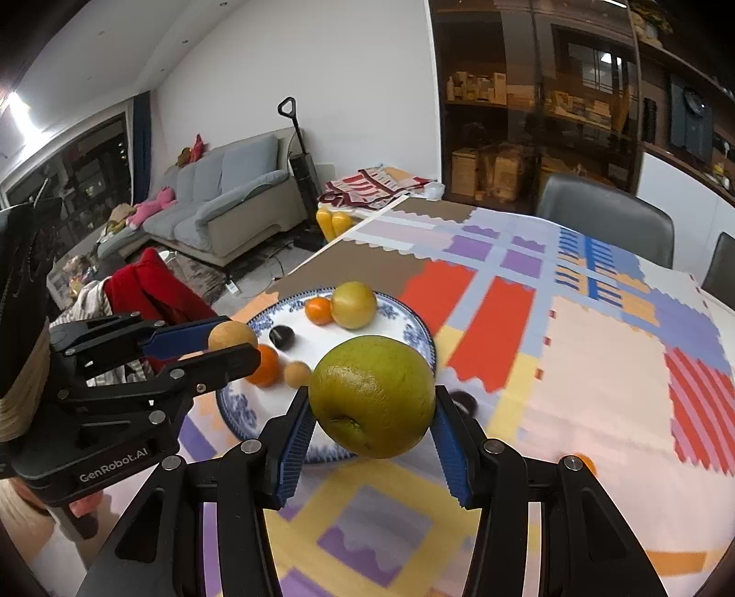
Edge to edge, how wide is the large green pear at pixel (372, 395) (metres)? 0.045 m wide.
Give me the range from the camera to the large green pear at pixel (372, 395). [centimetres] It's 8.5 cm away.
